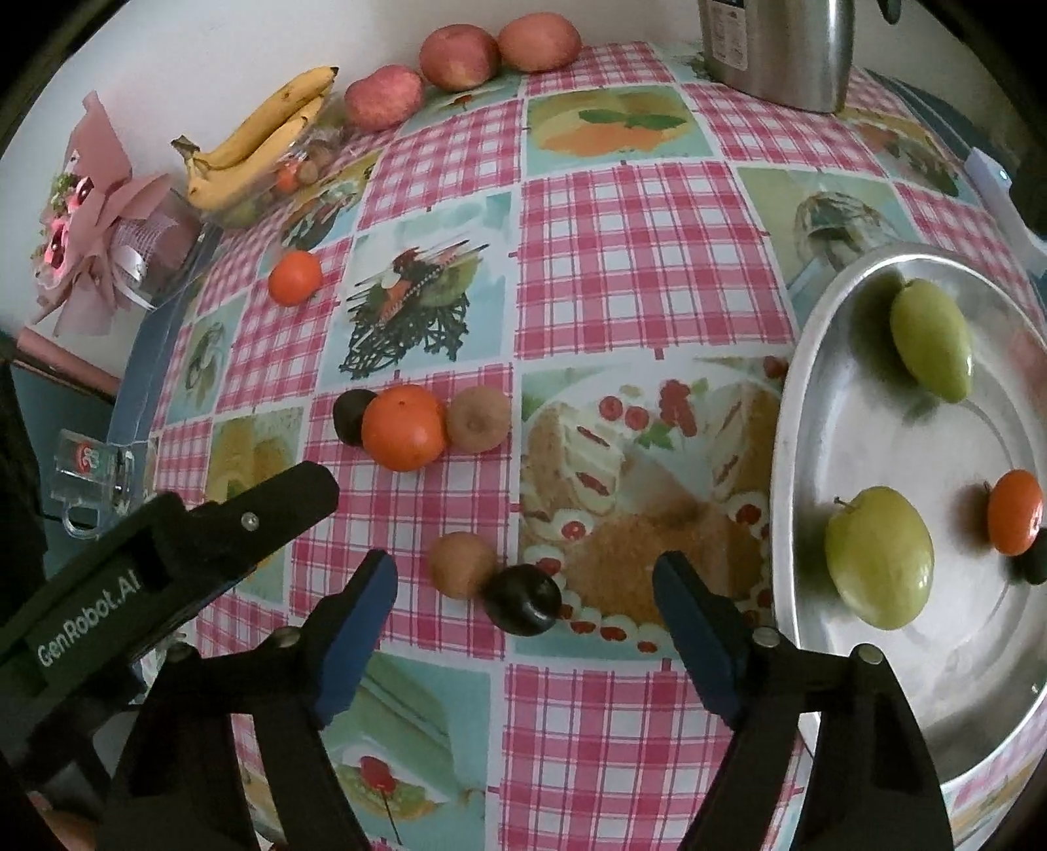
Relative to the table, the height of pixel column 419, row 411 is 0.9 in.
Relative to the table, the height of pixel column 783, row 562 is 1.2 in.
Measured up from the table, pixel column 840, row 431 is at 0.0 in.
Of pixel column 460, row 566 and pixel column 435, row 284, pixel column 460, row 566 is higher.
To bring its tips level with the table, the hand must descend 0.6 in.
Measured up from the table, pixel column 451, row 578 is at 0.8 in.
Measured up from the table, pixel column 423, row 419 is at 0.9 in.
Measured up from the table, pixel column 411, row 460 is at 0.7 in.
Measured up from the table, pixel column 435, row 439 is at 0.7 in.
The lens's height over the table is 5.7 in.
